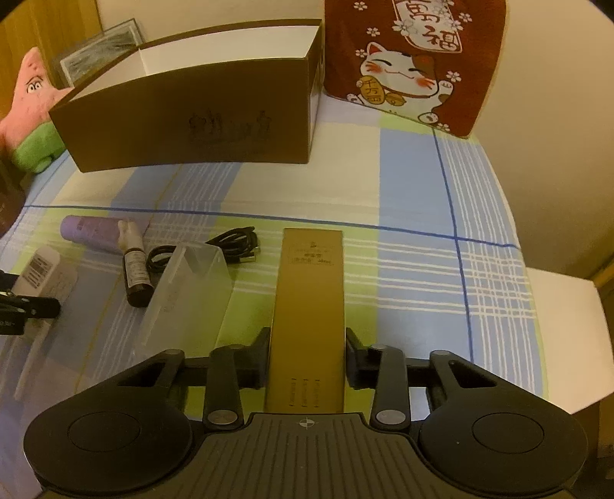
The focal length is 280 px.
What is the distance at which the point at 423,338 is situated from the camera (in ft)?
0.629

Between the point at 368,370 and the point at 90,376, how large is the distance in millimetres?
217

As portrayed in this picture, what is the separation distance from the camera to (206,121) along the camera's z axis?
0.817 ft

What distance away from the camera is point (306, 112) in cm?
23.7

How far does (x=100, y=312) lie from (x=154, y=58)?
461 mm

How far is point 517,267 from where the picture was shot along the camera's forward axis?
0.222 meters

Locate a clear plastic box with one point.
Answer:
(184, 295)

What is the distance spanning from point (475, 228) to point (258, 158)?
236 mm

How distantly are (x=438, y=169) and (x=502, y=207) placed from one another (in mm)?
87

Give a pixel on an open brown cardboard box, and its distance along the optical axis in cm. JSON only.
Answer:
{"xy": [191, 111], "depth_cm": 23.8}

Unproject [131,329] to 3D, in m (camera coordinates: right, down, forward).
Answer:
(-0.141, 0.051, 0.195)

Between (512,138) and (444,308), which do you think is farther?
(512,138)

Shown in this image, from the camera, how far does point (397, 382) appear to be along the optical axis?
7.2cm

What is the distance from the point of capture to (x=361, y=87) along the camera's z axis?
1.126 feet

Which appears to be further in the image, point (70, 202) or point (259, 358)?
point (70, 202)

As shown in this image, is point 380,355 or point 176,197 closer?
point 380,355

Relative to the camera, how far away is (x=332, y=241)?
0.486ft

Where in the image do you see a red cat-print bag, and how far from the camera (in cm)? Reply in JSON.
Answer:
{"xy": [414, 61], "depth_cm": 27.7}

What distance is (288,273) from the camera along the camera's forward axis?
0.137 metres

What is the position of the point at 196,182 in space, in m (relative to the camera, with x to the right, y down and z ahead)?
(-0.119, -0.089, 0.283)

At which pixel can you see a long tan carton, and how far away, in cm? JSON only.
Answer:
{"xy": [309, 307], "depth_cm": 12.8}
